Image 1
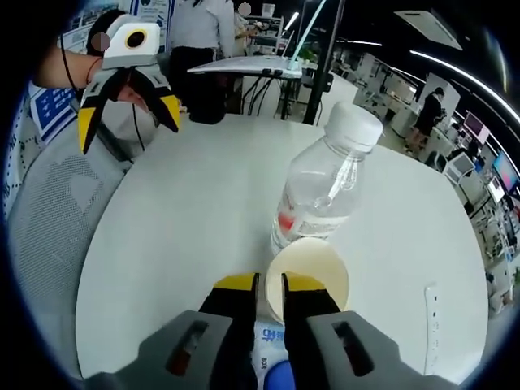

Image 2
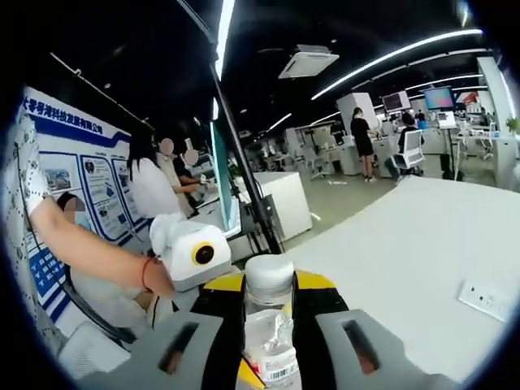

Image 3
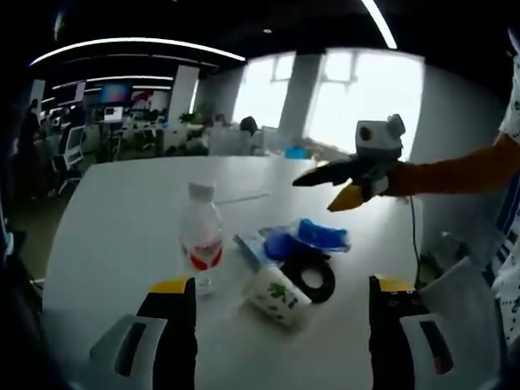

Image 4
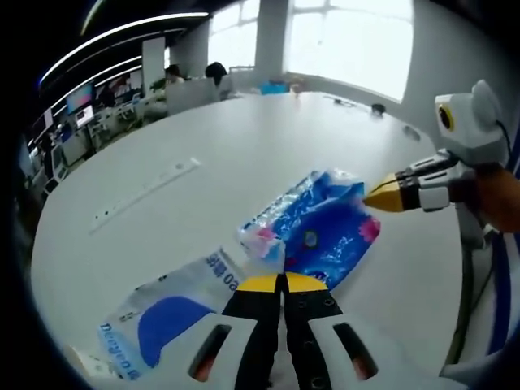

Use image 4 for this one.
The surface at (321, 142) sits 18.0 in from the camera.
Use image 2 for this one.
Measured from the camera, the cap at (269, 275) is 3.9 in away.
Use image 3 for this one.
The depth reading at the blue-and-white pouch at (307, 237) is 15.2 in.
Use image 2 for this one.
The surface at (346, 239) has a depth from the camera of 17.7 in.
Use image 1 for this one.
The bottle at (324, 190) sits 4.1 in from the camera.
